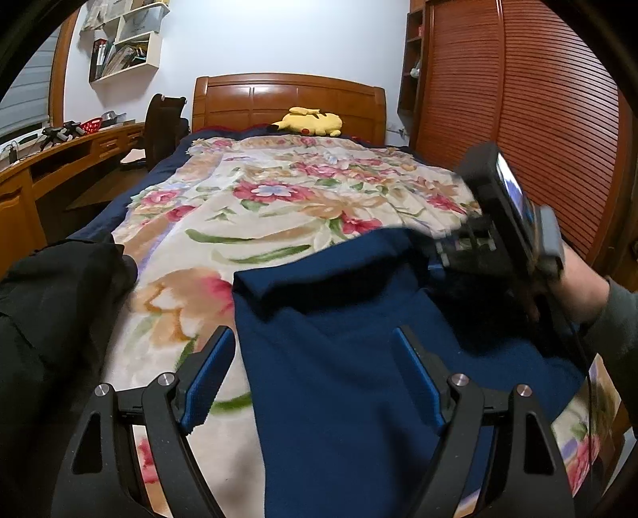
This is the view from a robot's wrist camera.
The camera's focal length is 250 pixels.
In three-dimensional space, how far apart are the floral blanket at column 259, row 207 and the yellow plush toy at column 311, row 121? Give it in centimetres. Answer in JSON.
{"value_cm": 115.7}

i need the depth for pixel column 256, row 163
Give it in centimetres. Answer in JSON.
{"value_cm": 84.1}

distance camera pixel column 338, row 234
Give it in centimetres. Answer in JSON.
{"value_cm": 41.7}

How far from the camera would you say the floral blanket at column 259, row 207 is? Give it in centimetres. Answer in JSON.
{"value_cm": 47.0}

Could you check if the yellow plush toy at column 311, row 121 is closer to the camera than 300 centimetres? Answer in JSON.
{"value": true}

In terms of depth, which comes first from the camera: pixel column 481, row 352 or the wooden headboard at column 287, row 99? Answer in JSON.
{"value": "pixel column 481, row 352"}

